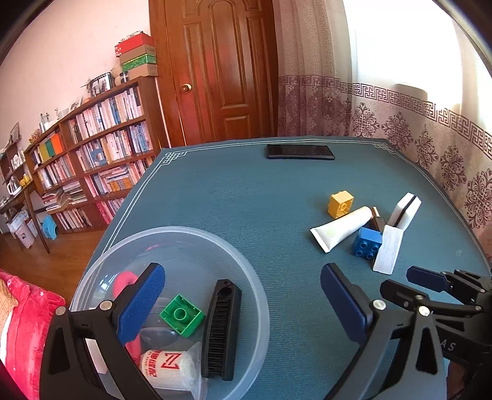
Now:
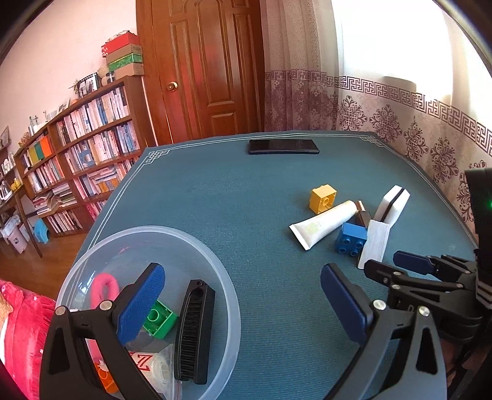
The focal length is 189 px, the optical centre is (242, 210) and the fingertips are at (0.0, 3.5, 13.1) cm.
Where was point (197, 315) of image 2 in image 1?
[225, 313]
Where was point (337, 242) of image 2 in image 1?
[355, 245]
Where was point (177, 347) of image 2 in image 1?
[204, 345]
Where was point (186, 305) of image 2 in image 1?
[213, 303]
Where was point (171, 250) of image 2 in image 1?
[196, 249]
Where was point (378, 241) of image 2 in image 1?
[392, 245]
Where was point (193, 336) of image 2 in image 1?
[222, 333]
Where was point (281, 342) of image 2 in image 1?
[304, 338]
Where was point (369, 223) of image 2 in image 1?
[384, 228]
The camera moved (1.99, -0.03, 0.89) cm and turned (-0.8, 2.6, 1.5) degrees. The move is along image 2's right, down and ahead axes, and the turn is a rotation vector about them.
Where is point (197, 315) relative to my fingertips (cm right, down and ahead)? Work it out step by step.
Match in image 1: (225, 313)
Lens distortion: too large to triangulate
Estimated depth ≈ 14.4 cm
Right of the camera ≈ -4.0 cm
Down from the camera ≈ 9.2 cm
Offset = (right, down, depth) − fingertips = (-4.0, 9.2, 14.4) − (0.0, 3.5, 13.1) = (-4.0, 5.7, 1.3) cm
Between the fingers? no
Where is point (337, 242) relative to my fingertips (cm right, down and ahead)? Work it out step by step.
Match in image 1: (355, 245)
Lens distortion: too large to triangulate
Estimated depth ≈ 20.0 cm
Right of the camera ≈ 11.2 cm
Down from the camera ≈ 3.7 cm
Offset = (right, down, depth) − fingertips = (11.2, 3.7, 20.0) − (0.0, 3.5, 13.1) = (11.2, 0.2, 6.9) cm
Between the fingers? no
